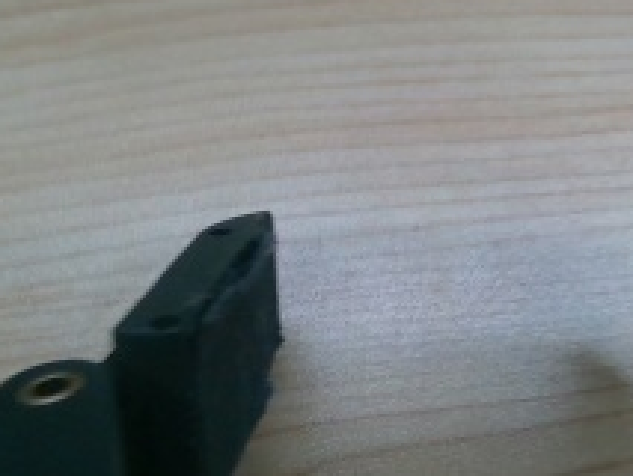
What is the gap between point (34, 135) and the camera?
137 millimetres

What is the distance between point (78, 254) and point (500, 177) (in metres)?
0.080

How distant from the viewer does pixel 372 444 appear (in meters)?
0.102

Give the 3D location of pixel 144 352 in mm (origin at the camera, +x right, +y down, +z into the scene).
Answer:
(-17, 11, 68)

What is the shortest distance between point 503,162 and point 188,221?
0.206 ft

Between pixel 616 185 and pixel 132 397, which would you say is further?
pixel 616 185

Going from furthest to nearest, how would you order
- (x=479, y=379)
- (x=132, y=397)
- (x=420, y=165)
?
1. (x=420, y=165)
2. (x=479, y=379)
3. (x=132, y=397)

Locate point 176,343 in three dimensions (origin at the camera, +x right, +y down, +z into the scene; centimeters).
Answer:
(-1.4, 1.0, 6.7)

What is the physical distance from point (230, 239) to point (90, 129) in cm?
6.3

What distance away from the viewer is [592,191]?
123mm

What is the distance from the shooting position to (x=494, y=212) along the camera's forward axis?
0.399 feet

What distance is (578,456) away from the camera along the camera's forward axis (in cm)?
9.9

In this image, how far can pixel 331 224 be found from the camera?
0.122 metres

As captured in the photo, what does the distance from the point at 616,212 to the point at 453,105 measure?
0.041 m

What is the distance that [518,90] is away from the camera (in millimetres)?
136

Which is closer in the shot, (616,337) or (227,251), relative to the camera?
(227,251)

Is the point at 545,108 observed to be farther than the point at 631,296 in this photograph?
Yes

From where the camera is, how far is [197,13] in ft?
0.500

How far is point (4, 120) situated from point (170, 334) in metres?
0.093

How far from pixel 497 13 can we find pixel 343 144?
0.054 m

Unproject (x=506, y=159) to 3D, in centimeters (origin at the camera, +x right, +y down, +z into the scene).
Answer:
(3.9, -1.6, 12.8)

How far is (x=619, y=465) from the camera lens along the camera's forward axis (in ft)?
0.319

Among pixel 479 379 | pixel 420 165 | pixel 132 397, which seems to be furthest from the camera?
pixel 420 165
